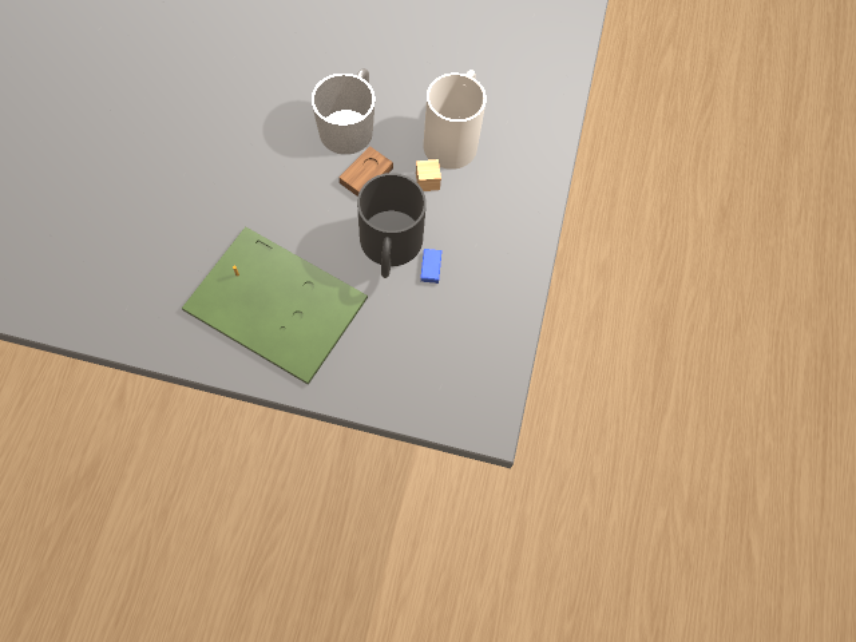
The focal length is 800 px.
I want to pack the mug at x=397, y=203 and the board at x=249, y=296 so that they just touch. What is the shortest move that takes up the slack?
3 cm
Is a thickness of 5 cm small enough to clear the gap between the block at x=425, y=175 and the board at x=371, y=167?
No
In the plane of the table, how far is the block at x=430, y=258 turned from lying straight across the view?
84 degrees
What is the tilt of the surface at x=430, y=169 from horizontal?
0 degrees
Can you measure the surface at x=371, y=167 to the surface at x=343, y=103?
11 cm
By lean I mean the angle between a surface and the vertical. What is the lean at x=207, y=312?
89 degrees
